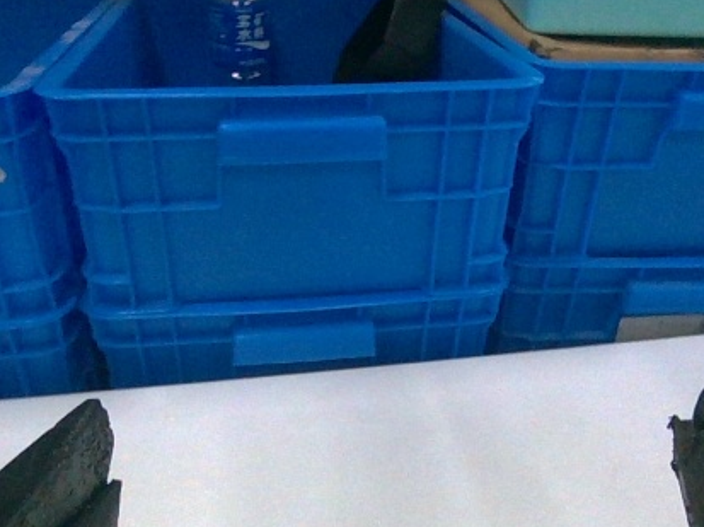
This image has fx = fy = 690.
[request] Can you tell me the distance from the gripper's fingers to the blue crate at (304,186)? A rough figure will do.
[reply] Roughly 36 cm.
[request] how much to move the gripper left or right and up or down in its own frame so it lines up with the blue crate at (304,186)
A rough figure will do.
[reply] 3 cm left, 11 cm down.
